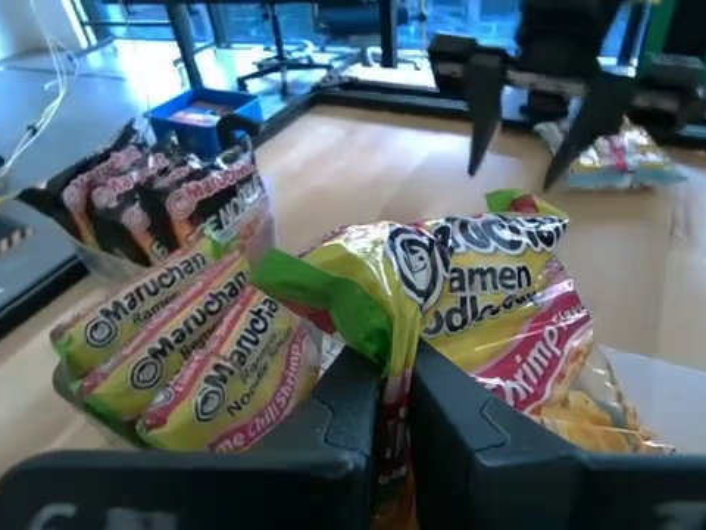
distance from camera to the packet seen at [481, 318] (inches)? 4.7 in
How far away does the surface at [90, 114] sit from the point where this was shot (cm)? 334.6 cm
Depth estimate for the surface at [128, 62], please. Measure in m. 4.261 m
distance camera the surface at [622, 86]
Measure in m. 0.324 m
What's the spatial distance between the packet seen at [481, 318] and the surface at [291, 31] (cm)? 400.0 cm
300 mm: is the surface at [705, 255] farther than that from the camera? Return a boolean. true
